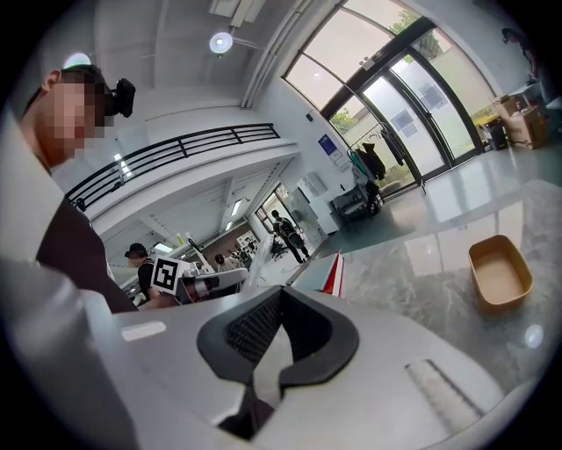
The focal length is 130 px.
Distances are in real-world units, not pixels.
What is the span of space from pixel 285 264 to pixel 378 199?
302.0 centimetres

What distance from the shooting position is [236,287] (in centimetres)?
23.7

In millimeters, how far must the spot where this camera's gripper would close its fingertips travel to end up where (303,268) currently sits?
2960

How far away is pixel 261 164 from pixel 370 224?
100.43 inches

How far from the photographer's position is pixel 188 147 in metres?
2.12

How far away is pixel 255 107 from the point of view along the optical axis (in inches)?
135.18

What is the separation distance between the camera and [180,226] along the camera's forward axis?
125.44 inches

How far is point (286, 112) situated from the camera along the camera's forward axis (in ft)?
9.73

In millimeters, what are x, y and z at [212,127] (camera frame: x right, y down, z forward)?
(-1689, -2209, 2548)

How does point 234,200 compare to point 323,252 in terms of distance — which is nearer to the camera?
point 323,252

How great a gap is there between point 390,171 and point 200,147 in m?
4.05

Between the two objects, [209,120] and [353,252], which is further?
[209,120]

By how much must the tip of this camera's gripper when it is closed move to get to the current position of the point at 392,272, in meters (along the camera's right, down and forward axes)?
(0.343, 0.108, 0.222)

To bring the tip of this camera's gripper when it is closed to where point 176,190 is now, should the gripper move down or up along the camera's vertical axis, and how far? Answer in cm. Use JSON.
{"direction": "up", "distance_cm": 51.7}

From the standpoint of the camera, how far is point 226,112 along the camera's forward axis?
114.86 inches

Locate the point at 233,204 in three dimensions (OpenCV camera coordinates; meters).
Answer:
(-1.608, -0.527, 4.011)

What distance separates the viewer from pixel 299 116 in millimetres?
2850

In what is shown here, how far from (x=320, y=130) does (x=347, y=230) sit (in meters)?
2.41

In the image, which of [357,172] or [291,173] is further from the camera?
[291,173]

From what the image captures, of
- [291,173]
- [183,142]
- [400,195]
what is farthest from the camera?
[291,173]

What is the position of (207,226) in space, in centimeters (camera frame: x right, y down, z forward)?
(-276.7, 19.0, 441.6)

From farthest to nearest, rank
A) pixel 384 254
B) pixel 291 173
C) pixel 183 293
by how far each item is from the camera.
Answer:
pixel 291 173, pixel 384 254, pixel 183 293

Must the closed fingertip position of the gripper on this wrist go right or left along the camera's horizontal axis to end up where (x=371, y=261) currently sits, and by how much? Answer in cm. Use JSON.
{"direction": "right", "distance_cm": 34.0}

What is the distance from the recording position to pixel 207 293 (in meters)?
0.21

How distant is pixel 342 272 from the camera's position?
515mm

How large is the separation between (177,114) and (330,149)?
3876 mm

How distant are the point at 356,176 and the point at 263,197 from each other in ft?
10.88
